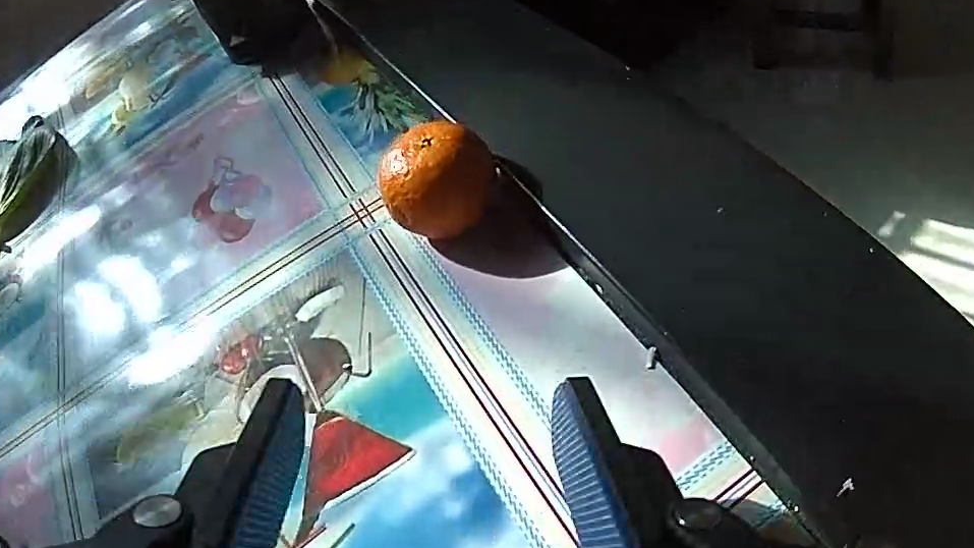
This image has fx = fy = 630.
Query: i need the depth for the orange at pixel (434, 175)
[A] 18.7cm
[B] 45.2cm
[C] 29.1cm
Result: [A]
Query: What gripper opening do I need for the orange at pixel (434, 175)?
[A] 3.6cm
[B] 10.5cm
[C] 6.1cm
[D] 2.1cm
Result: [A]
